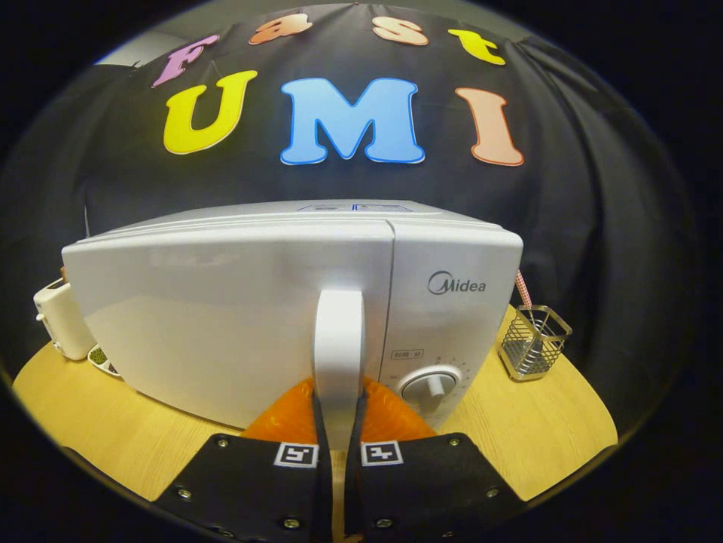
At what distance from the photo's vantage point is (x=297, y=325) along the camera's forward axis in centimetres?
11.8

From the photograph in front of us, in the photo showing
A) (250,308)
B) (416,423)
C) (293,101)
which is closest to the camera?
(416,423)

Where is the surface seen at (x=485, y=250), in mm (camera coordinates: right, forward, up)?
(59, 106, 12)

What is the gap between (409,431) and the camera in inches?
3.11

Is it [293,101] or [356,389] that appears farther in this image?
[293,101]

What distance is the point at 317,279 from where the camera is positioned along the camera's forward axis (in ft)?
0.35

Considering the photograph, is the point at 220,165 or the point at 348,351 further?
the point at 220,165

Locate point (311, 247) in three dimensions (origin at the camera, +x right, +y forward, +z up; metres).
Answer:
(-0.021, 0.103, 0.012)

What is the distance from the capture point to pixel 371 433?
0.08 m

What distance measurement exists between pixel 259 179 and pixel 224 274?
1.763 ft

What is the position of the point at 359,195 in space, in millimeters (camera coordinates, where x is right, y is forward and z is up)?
(-2, 555, 204)

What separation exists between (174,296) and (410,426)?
0.473 feet

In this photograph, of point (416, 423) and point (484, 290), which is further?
point (484, 290)

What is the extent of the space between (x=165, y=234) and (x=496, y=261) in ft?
0.57

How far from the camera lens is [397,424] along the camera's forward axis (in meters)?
0.08

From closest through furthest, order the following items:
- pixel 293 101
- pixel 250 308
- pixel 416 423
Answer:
pixel 416 423, pixel 250 308, pixel 293 101

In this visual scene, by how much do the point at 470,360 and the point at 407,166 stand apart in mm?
528

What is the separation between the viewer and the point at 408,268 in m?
0.11

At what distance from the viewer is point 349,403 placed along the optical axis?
10.4 cm

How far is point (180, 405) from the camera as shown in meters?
0.17

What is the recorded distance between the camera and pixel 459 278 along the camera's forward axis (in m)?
0.11

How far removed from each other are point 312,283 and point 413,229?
0.171ft

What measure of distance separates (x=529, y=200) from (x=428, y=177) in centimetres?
29.4
